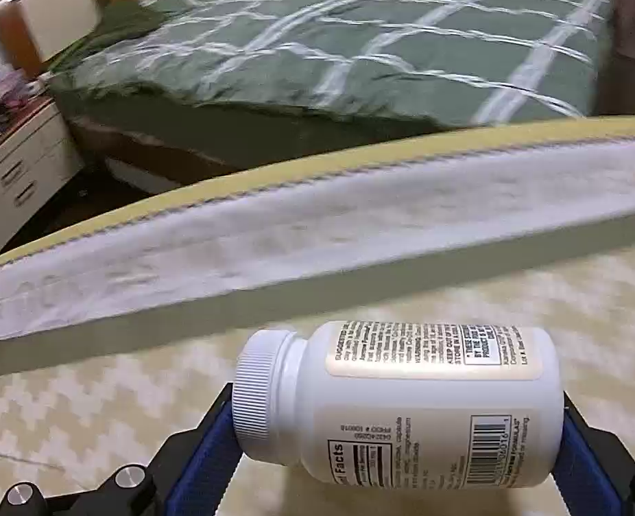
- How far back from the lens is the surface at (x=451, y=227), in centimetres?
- 20.0 cm
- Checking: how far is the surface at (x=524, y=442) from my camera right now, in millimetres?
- 82 mm
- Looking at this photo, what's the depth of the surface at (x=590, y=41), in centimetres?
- 79.7 cm
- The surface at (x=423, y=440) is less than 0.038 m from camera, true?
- nope
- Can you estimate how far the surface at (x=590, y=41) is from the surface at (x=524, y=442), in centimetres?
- 111.9 cm
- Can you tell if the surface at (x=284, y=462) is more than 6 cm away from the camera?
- yep
